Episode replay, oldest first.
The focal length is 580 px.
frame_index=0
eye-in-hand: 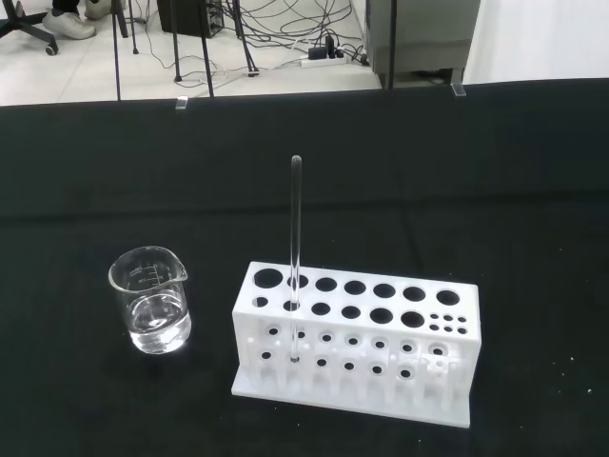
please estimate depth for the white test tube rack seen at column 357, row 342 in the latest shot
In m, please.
Around 0.53 m
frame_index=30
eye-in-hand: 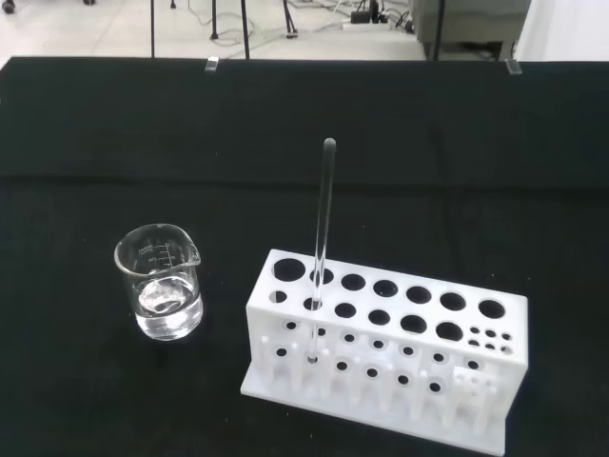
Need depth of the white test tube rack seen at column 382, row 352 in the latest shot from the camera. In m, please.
Around 0.47 m
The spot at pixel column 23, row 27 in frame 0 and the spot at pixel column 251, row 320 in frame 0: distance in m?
Around 3.06 m
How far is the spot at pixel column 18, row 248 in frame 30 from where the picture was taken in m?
Around 0.66 m
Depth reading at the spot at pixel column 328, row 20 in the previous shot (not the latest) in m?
Around 3.25 m
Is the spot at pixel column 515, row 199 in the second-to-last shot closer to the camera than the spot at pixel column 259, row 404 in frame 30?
No
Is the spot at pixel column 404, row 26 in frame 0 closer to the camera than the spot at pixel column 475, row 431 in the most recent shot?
No
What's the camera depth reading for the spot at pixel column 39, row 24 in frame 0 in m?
Around 3.10 m
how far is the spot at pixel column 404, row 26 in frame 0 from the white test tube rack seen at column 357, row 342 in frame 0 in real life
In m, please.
Around 2.15 m
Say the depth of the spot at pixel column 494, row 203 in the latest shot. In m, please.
Around 0.71 m
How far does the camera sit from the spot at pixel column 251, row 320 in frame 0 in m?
Around 0.55 m
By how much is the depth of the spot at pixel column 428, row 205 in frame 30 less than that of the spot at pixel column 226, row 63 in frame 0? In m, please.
2.18 m
